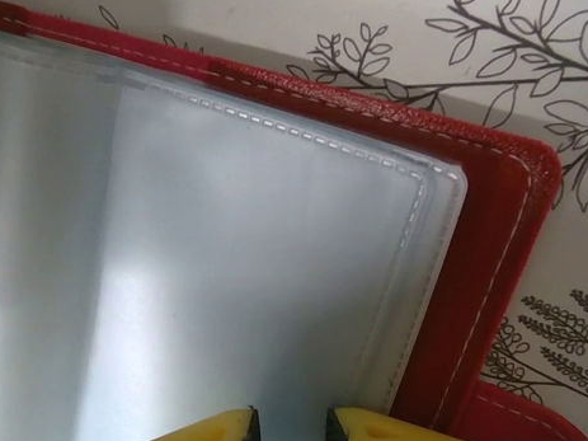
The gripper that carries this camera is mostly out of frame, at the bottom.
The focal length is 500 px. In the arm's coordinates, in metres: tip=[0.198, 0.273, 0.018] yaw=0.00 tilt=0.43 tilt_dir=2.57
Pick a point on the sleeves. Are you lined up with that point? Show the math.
Sleeves: pixel (200, 229)
Going straight down, the gripper lands at: (301, 422)
Error right in the image ≈ -0.018 m
Error up in the image ≈ 0.038 m
Image right, in the arm's axes = (cos(yaw), sin(yaw)) = (cos(0.00), sin(0.00)) = (1.000, 0.000)
Image up, in the arm's axes = (-sin(yaw), cos(yaw)) = (0.000, 1.000)
Move = error right × image right + error up × image up = -0.018 × (1.000, 0.000) + 0.038 × (0.000, 1.000) = (-0.018, 0.038) m
Goal = tip + move = (0.198, 0.273) + (-0.018, 0.038) = (0.180, 0.311) m
Distance to move = √((-0.018)² + 0.038²) = 0.042 m
Lined up (within 0.02 m)? 0.042 ≥ 0.02, so no
